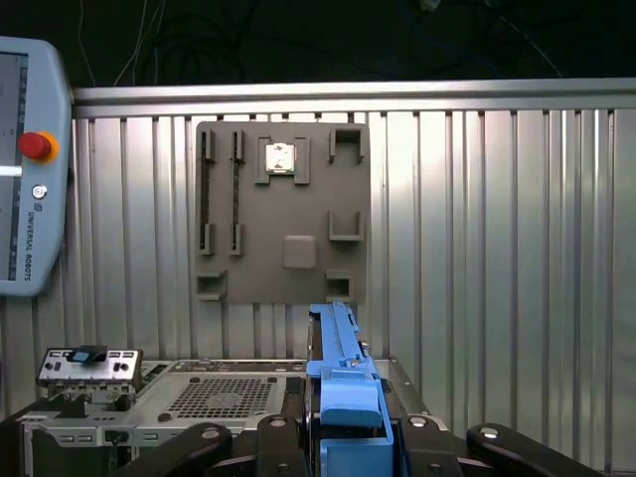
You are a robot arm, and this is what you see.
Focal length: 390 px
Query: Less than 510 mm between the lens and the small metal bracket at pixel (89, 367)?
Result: Yep.
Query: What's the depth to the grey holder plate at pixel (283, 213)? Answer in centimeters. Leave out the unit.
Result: 47.5
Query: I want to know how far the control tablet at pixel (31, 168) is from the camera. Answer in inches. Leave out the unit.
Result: 17.5
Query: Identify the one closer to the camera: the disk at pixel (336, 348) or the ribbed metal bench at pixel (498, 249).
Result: disk
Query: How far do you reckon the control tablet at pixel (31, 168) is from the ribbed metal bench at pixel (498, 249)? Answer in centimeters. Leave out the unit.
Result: 56.2
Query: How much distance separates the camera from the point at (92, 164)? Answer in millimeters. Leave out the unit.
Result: 481
